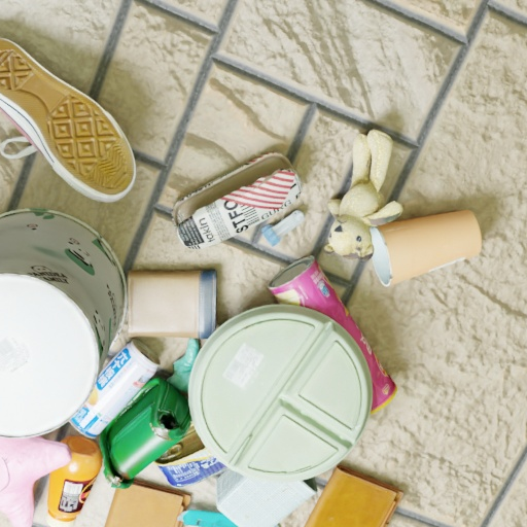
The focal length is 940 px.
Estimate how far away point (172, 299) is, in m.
1.187
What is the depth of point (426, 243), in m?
1.131
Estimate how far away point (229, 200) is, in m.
1.120
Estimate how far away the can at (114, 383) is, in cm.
122.6
